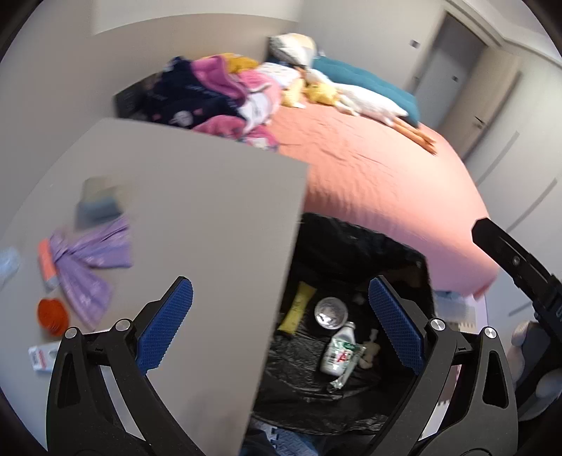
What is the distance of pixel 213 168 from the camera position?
301mm

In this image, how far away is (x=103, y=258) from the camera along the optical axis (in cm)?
18.0

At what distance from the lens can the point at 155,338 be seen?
6.5 cm

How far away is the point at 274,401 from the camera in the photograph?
24.6 cm

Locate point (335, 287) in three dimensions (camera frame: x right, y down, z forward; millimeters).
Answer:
(140, 170, 531)

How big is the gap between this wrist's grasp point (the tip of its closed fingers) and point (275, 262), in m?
0.11

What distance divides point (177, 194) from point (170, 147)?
0.11 meters

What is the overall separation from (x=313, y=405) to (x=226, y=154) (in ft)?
1.71

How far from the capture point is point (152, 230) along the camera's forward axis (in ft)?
0.73

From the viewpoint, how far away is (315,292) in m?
0.52

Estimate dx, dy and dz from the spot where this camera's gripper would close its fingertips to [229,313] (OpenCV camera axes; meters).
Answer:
(-0.052, 0.055, 0.065)

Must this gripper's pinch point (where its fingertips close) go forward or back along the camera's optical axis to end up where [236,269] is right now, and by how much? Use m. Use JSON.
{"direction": "forward", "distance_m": 0.094}

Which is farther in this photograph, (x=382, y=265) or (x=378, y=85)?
(x=378, y=85)

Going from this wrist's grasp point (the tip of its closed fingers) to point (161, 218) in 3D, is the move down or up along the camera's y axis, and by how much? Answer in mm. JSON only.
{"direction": "up", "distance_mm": 40}

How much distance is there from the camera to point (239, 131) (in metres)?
0.46

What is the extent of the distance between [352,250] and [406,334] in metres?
0.38

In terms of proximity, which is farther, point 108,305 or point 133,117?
point 133,117

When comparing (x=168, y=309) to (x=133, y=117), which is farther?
(x=133, y=117)

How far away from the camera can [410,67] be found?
5.836 feet

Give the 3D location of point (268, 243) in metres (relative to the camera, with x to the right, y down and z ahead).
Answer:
(-0.016, 0.025, 0.251)

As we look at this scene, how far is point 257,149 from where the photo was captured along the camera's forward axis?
347 millimetres

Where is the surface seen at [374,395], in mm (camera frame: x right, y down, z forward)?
(223, 418, 354)

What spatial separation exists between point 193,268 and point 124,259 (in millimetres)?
85

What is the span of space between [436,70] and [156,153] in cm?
428.4

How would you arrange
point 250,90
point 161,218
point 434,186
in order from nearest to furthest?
1. point 161,218
2. point 250,90
3. point 434,186

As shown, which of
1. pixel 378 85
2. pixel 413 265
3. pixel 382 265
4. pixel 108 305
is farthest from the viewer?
pixel 378 85

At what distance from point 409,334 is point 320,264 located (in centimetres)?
44.0
